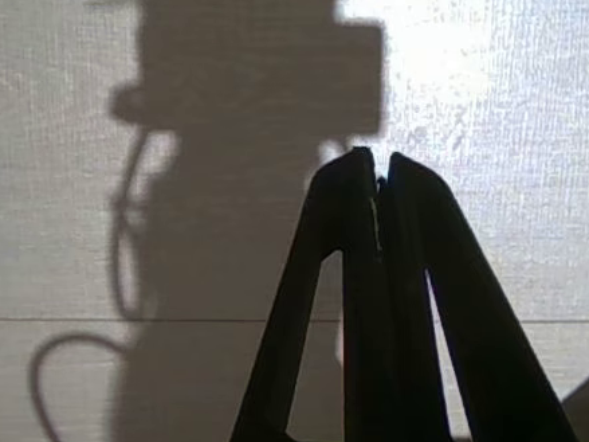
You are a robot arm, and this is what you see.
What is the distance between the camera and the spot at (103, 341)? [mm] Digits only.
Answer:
525
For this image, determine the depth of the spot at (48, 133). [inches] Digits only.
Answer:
19.5
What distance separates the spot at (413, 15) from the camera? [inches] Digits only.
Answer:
18.6
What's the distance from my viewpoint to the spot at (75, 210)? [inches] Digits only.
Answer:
19.9
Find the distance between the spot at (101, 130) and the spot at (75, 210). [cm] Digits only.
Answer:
4.9
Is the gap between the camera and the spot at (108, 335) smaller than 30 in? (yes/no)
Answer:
yes
